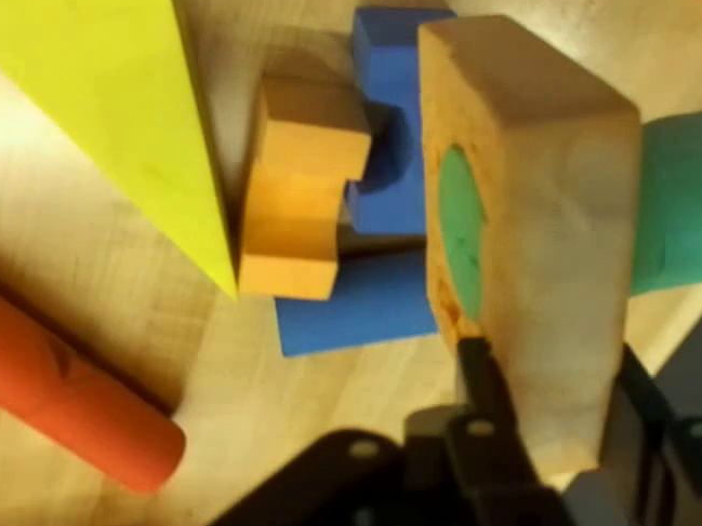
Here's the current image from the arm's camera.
What's the depth of the tan block near (563, 201) in this frame? Use a full sentence. Don't guess: give skip if it isn't shown.
Measured from the camera, the tan block near (563, 201) is 13.3 cm away.
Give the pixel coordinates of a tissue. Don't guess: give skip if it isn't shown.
skip
What's the distance to the spot at pixel (584, 237) from the camera position? Use a full sentence.
The depth of the spot at pixel (584, 237) is 13.5 cm.
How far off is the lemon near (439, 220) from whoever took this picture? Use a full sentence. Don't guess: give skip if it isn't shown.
skip
is the spot at pixel (687, 270) more distant from the lens than the spot at pixel (97, 435)
Write 1 for yes and 0 for no.
0
